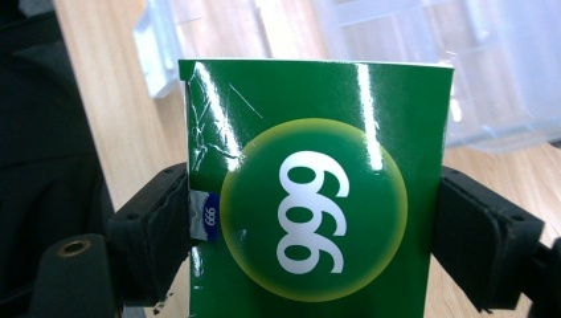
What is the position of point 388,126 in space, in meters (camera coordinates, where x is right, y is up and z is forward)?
(0.030, 0.009, 0.080)

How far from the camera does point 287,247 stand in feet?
0.279

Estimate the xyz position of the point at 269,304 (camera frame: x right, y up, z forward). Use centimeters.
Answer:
(-0.3, -4.5, 8.8)

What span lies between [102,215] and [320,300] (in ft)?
1.185

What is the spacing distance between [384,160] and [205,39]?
29.0 cm

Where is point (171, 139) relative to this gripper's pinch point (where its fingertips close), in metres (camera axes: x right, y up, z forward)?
(-0.124, 0.027, 0.193)

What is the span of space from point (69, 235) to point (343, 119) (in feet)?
1.265

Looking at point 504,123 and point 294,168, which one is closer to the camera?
point 294,168

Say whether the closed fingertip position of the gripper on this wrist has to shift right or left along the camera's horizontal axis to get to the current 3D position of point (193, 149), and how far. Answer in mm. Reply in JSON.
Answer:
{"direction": "left", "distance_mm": 34}

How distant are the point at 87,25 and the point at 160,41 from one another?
15.8 centimetres

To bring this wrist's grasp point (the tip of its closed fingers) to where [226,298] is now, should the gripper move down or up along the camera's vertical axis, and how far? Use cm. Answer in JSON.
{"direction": "down", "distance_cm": 3.7}

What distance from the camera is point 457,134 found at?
0.329 metres

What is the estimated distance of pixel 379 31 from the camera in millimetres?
330

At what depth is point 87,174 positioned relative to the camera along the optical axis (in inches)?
13.68

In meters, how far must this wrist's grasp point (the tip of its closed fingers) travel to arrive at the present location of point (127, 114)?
0.262

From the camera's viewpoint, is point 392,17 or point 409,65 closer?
point 409,65

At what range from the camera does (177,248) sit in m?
0.079

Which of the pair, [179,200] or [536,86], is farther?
[536,86]

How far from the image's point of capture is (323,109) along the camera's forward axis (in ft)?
0.261

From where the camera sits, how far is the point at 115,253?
2.50 inches

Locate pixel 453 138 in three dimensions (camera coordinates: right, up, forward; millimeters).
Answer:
(199, 23, 328)

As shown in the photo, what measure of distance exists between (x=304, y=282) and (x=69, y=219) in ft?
1.179

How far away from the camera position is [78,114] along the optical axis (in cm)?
34.9

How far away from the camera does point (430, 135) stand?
0.263 ft
